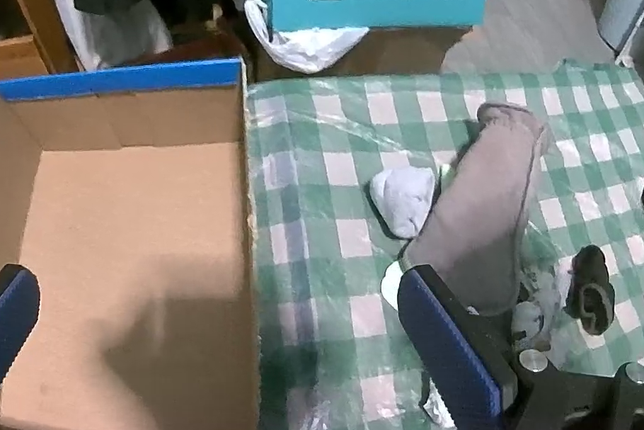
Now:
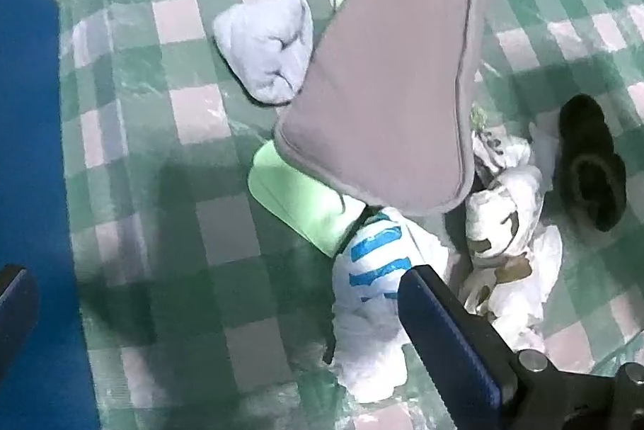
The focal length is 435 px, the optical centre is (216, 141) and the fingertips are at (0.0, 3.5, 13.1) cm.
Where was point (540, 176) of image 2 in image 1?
[558, 296]
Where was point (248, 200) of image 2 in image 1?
[380, 298]
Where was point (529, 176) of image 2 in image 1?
[552, 295]
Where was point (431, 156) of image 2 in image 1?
[495, 279]
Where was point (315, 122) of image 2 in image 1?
[430, 252]
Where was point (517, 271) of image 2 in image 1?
[543, 347]
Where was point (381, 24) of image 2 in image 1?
[475, 194]
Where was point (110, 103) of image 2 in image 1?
[295, 220]
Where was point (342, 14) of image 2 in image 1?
[453, 185]
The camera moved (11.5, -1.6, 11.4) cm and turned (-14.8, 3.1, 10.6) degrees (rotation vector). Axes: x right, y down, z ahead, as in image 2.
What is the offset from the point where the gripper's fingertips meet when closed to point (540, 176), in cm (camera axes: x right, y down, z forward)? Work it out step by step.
Match in image 1: (558, 296)
Lens distortion: too large to triangulate
Depth by eye ~ 19.1 cm
Right of the camera ~ 18.0 cm
Down from the camera ~ 1.9 cm
Offset = (right, down, depth) - fingertips = (18.0, 1.9, 19.1) - (0.0, 3.5, 13.1) = (18.0, -1.6, 6.0) cm
Between the fingers? no
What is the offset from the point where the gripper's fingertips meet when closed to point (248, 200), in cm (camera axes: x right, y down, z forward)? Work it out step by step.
Match in image 1: (380, 298)
Lens distortion: too large to triangulate
Depth by eye ~ 23.9 cm
Right of the camera = (x - centre x) * depth / focal length = (248 - 216) * 23.9 / 435 = 1.8 cm
Down from the camera = (y - centre y) * depth / focal length = (200 - 141) * 23.9 / 435 = 3.2 cm
Offset = (right, down, depth) - fingertips = (1.8, 3.2, 23.9) - (0.0, 3.5, 13.1) = (1.8, -0.3, 10.8) cm
Between the fingers? no
